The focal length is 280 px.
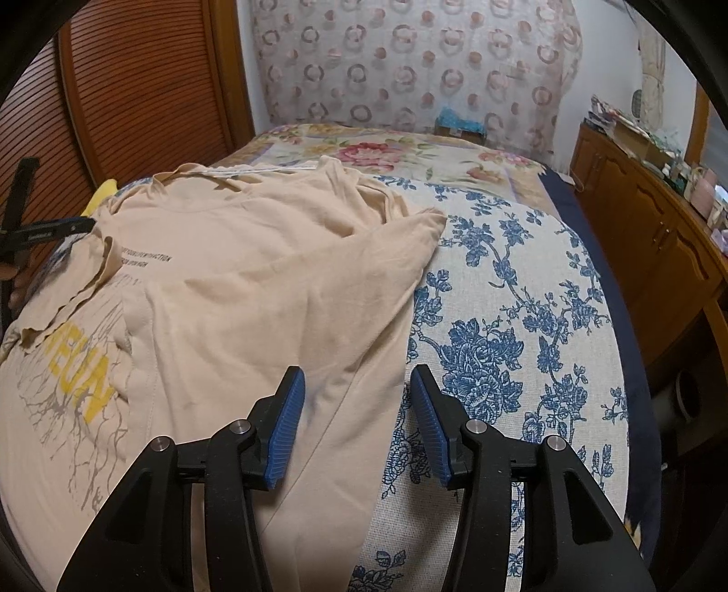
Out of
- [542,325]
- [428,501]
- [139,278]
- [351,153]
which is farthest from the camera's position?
[351,153]

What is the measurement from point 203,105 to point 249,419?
4.338 feet

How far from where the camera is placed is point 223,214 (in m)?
0.23

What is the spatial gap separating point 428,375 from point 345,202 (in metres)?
0.16

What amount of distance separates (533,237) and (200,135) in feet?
4.17

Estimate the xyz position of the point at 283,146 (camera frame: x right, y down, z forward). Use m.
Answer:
(-0.316, -0.675, 1.058)

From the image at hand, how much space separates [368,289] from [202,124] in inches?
49.40

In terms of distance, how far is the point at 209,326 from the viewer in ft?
0.47

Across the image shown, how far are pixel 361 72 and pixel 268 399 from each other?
2.05 m

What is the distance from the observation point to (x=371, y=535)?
0.08 meters

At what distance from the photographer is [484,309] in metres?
0.15

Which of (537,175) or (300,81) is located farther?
(300,81)

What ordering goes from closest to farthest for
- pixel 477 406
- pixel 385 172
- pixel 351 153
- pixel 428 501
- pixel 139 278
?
pixel 428 501 → pixel 477 406 → pixel 139 278 → pixel 385 172 → pixel 351 153

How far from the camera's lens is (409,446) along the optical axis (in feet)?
0.35

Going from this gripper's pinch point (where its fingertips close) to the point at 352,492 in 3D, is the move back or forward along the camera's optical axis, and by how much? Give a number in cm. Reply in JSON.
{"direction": "back", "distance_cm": 3.8}

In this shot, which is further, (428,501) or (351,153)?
(351,153)

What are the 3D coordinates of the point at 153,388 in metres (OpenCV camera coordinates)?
(-0.113, 0.048, 0.121)

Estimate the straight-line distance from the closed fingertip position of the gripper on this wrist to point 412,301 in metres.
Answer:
0.05

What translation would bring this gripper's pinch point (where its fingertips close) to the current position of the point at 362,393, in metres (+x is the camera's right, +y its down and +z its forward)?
(0.002, 0.003, -0.013)

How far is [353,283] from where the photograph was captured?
14.9 cm

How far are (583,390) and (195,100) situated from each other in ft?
4.53

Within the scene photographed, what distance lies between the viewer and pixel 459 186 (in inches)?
31.78

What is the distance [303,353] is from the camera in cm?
13.1

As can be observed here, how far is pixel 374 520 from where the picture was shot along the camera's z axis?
8.7 cm

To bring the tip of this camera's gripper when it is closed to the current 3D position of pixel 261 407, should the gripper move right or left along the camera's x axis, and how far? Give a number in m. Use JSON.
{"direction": "left", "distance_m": 0.034}

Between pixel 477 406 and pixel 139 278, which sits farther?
pixel 139 278

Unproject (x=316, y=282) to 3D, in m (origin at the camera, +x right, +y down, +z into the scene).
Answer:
(-0.022, -0.011, 0.156)
